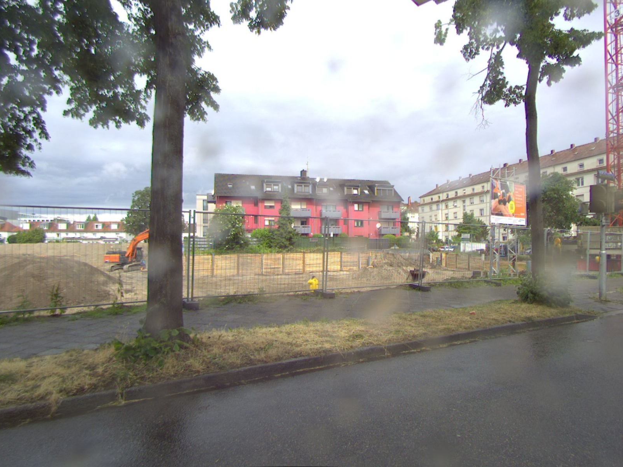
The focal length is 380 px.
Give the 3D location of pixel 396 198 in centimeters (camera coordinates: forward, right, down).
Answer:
(7243, 1579, -628)

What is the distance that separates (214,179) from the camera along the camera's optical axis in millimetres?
64875

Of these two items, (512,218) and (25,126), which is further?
(512,218)

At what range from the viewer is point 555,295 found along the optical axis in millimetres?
8794

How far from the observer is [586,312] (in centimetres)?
889

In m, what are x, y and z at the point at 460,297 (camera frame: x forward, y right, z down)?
(9.66, 3.68, 1.53)

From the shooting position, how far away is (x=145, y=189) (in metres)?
4.56

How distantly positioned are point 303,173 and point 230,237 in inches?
1157

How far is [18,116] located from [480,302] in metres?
9.20

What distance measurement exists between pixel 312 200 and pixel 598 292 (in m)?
57.1

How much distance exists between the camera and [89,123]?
609 centimetres

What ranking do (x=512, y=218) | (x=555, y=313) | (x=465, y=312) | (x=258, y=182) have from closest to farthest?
1. (x=465, y=312)
2. (x=555, y=313)
3. (x=512, y=218)
4. (x=258, y=182)

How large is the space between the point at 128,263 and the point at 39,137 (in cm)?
5008

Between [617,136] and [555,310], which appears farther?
[617,136]

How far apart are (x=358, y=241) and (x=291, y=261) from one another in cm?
1251

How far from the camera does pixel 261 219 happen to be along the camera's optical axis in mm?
63602

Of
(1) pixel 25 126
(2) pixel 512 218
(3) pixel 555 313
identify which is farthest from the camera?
(2) pixel 512 218

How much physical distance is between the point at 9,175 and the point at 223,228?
41919mm

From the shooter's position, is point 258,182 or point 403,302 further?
point 258,182

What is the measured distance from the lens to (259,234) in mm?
52777

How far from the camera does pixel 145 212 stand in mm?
4553

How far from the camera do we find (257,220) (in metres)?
63.4

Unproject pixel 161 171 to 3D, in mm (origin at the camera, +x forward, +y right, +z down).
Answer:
(4592, -1829, -720)
